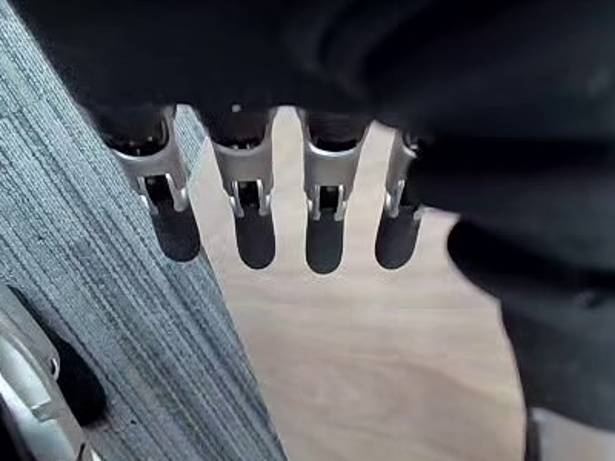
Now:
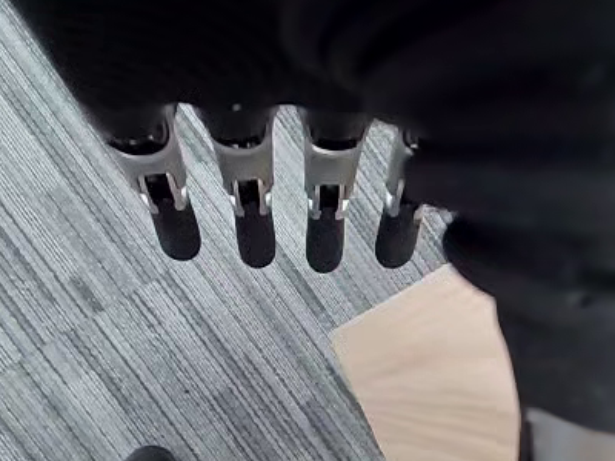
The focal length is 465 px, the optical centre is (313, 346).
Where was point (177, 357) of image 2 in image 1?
[30, 202]
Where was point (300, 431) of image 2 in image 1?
[159, 290]
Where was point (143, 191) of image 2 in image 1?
on the gripper
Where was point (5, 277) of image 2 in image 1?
out of view
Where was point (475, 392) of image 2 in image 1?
hidden
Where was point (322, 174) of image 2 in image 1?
on the gripper
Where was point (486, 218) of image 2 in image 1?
on the gripper
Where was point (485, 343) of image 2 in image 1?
hidden
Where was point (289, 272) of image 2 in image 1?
hidden
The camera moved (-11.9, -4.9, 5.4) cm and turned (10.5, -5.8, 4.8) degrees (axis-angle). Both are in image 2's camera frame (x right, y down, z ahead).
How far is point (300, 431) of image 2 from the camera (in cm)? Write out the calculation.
In image 1: (159, 290)
Lens distortion: small
With the camera's turn undone = (159, 290) rotated by (-10.5, 5.8, -4.8) degrees = (210, 387)
Parallax in x = 210 − 300 = -90 px
Pixels from centre = 210 − 313 = -103 px
Depth = (focal length × move right − pixels from centre × move ahead) ÷ parallax = (465 × (-11.9) − (-103) × 5.4) ÷ (-90) = (-5533.5 − (-556.2)) ÷ (-90) = -4977.3 ÷ (-90) = 55.3 cm
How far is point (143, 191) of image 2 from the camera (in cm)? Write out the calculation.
In image 1: it moves with the camera, so can't triangulate
Depth by eye ≈ 13.7 cm
